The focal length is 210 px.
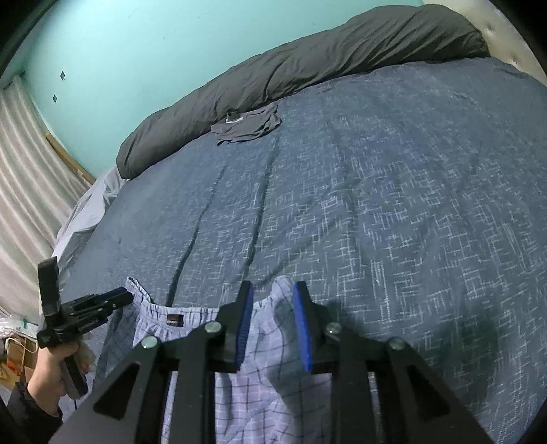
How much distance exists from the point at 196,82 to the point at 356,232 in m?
1.128

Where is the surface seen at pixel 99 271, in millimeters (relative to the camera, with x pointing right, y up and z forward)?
(-484, -103, 432)

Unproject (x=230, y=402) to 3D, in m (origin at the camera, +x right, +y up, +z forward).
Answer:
(-0.034, -0.132, 0.125)

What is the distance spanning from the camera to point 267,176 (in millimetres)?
300

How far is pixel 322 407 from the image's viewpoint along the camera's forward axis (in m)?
0.097

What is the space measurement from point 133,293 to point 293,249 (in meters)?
0.260

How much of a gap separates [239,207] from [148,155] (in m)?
0.827

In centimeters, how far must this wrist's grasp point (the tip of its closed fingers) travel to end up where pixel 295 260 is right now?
6.2

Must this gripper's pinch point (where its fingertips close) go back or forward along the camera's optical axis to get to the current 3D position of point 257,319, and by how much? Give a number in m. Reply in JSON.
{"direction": "forward", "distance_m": 0.032}

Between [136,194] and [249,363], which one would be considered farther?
[136,194]

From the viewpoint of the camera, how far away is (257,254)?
0.213m

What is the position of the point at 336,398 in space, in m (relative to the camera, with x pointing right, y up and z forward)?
(0.018, -0.048, 0.046)

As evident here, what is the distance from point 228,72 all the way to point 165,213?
0.640 metres

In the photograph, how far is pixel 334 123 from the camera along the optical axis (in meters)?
0.322

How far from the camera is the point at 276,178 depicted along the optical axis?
0.949ft

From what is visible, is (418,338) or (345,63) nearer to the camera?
(418,338)

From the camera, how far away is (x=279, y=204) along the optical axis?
0.246 metres

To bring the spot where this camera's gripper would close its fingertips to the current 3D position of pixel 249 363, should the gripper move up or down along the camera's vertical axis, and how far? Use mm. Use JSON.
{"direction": "down", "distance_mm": 62}

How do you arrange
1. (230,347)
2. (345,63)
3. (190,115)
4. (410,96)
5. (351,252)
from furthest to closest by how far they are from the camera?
1. (190,115)
2. (345,63)
3. (410,96)
4. (351,252)
5. (230,347)

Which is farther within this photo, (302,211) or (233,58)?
(233,58)

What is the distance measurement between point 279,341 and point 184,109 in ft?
2.874

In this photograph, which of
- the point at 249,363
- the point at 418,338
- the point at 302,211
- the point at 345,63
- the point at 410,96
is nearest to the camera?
the point at 418,338

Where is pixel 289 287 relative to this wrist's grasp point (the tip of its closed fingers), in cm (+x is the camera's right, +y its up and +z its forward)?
(1.1, -0.5, 3.4)

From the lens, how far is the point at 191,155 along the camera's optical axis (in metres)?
0.609

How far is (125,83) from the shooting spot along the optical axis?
0.790 m

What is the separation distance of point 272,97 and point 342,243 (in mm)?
610

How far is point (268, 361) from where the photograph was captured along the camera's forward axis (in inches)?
5.23
